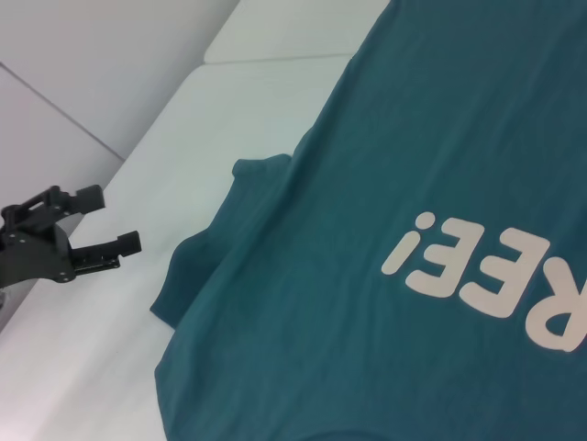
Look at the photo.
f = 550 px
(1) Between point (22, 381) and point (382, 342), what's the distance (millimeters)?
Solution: It's about 443 millimeters.
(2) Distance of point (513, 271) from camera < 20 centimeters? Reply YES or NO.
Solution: NO.
